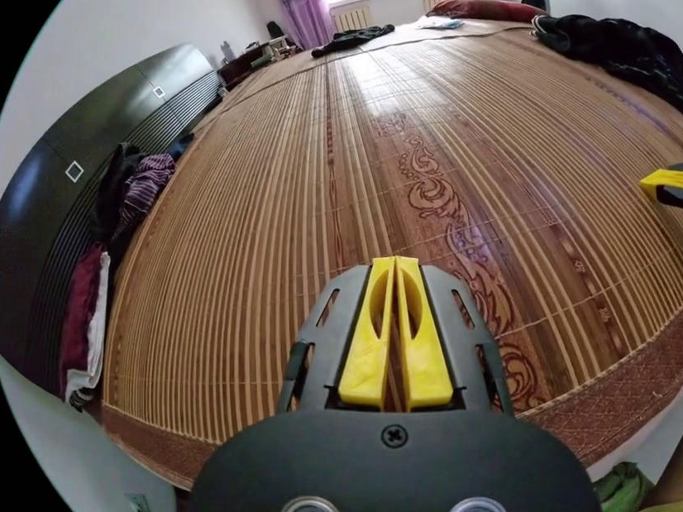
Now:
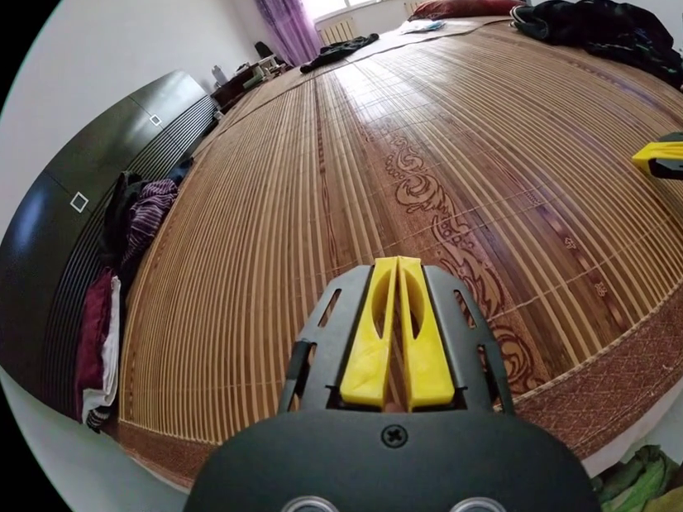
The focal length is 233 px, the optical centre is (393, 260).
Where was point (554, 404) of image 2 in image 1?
[552, 423]
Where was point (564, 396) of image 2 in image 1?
[562, 416]
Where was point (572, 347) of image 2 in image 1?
[574, 370]
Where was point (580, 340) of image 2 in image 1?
[582, 363]
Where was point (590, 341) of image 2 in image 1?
[591, 364]
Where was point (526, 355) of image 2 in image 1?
[530, 374]
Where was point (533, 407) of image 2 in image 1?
[533, 424]
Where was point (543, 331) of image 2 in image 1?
[548, 351]
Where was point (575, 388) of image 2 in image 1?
[573, 408]
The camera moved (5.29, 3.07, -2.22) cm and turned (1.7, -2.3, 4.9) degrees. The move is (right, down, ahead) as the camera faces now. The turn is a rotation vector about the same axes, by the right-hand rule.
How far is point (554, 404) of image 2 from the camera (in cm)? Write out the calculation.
Match in image 1: (552, 423)
Lens distortion: too large to triangulate
Depth ≈ 35.0 cm
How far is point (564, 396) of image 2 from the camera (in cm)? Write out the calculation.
Match in image 1: (562, 416)
Lens distortion: too large to triangulate
Depth ≈ 35.0 cm
